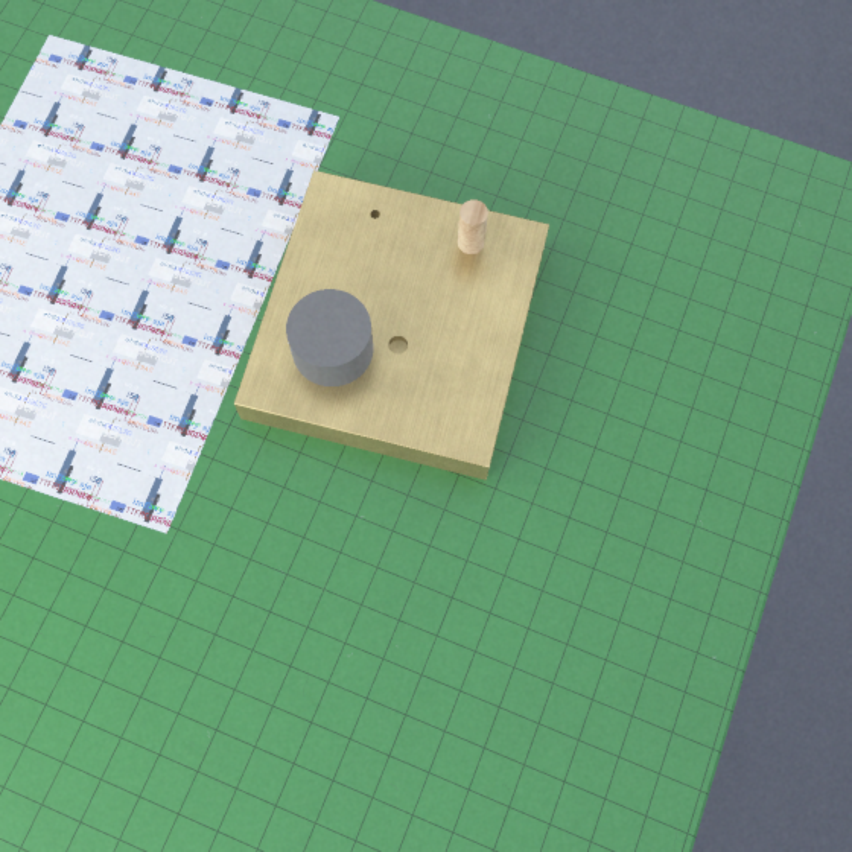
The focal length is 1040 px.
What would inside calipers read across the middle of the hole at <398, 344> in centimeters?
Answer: about 1.2 centimeters
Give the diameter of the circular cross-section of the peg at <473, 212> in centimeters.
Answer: about 1.6 centimeters
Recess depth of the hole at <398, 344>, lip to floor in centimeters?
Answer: about 0.6 centimeters
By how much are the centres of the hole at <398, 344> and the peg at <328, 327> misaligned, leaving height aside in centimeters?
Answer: about 3.8 centimeters
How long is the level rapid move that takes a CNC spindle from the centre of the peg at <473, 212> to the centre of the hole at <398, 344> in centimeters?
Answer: about 8.1 centimeters
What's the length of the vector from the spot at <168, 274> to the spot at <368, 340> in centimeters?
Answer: about 15.7 centimeters
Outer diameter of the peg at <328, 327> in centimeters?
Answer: about 4.8 centimeters
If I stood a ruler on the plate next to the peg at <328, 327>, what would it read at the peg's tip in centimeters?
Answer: about 3.0 centimeters
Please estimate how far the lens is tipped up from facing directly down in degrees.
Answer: about 19°
